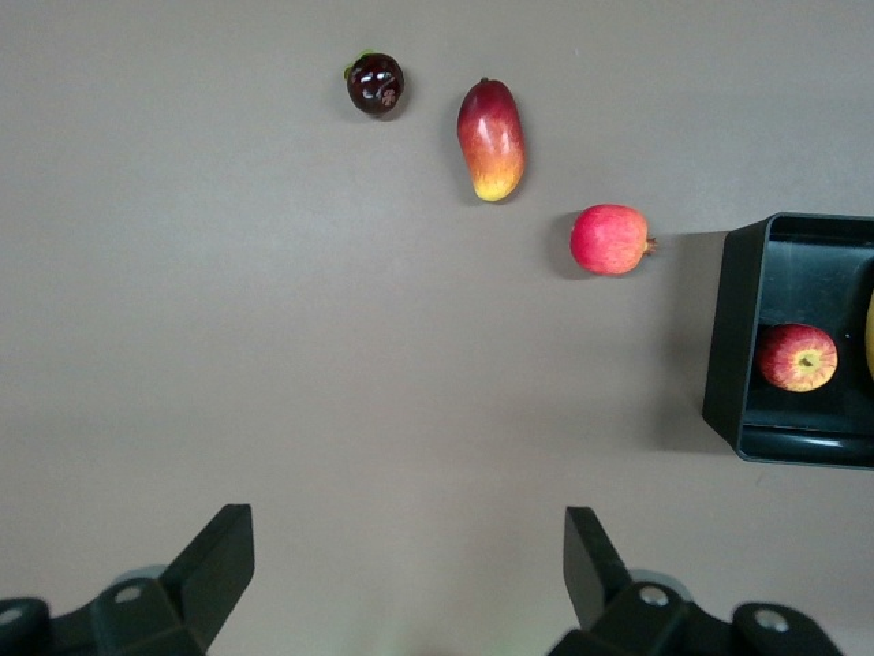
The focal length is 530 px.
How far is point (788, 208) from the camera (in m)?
0.583
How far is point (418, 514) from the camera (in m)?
0.657
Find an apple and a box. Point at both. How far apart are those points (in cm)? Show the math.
Apple: at (799, 358), depth ≈ 53.9 cm
Box: at (731, 343), depth ≈ 54.9 cm
Difference across the image ≈ 6.7 cm
Depth difference = 54.9 − 53.9 = 1.0 cm
Straight-line distance = √(difference across the image² + depth difference²) = √(6.7² + 1.0²) = 6.8 cm
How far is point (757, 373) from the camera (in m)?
0.608
